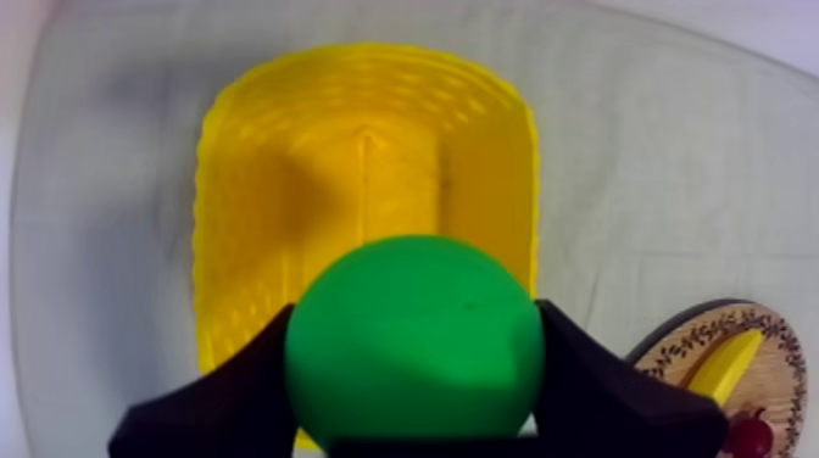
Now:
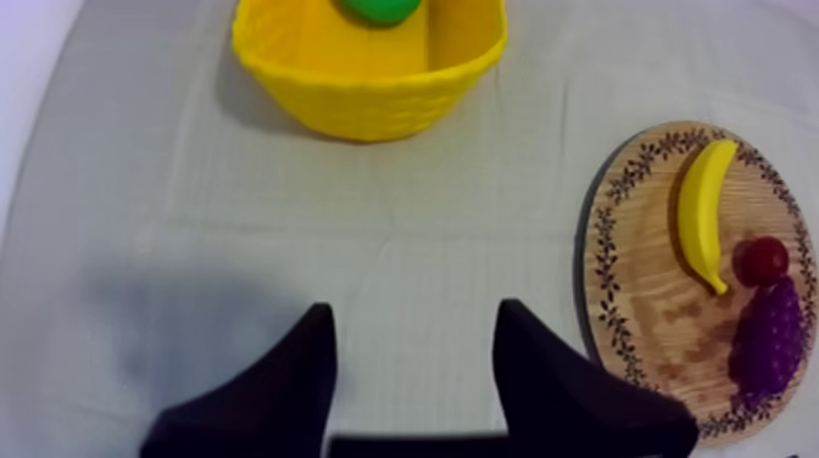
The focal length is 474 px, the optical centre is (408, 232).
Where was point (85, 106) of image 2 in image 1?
[53, 301]
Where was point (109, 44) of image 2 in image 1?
[54, 217]
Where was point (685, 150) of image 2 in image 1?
[707, 339]
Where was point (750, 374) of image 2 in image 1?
out of view
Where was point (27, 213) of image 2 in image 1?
[33, 407]
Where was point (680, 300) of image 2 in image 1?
out of view
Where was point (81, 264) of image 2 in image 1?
out of view
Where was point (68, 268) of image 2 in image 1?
out of view
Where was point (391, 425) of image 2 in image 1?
out of view
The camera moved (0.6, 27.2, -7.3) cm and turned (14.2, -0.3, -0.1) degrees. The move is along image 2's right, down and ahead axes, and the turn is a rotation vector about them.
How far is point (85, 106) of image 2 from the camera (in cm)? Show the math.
In image 1: (53, 301)
Lens distortion: too large to triangulate
Depth: about 38.6 cm
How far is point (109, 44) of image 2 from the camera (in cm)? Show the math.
In image 1: (54, 217)
Lens distortion: too large to triangulate
Depth: about 40.2 cm
